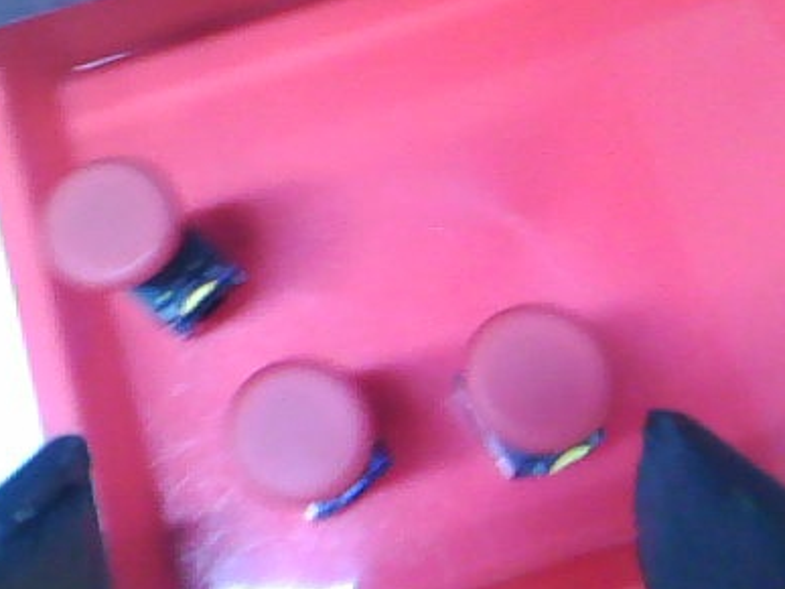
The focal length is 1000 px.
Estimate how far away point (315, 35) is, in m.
0.366
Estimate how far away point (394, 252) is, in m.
0.342
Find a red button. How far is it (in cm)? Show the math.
Pixel: (536, 374)
Opposite edges: (537, 307), (537, 453)
Apparent span = 453 - 307 = 146 px
Physical span ≈ 3.7 cm
Depth = focal length · physical span / apparent span = 1000 · 3.7 / 146 = 25.3 cm
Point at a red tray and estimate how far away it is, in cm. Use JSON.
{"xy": [694, 110], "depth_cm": 34.6}
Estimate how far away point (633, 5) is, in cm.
35.9
